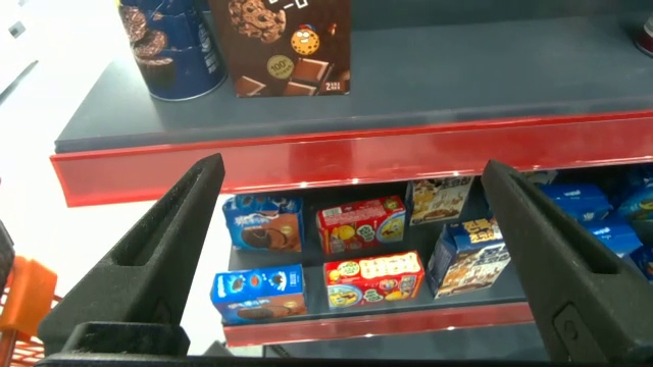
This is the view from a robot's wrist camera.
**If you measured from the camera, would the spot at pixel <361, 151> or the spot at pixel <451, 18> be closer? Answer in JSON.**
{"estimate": "spot at pixel <361, 151>"}

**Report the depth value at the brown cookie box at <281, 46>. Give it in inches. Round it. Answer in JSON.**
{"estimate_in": 9}

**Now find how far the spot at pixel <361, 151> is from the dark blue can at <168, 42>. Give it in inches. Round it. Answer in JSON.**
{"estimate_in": 6}

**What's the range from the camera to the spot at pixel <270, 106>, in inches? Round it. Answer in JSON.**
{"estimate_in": 10}

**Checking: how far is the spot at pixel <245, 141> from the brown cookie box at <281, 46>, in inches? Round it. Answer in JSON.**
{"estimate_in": 3}

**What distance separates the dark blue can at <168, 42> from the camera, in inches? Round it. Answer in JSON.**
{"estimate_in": 9}

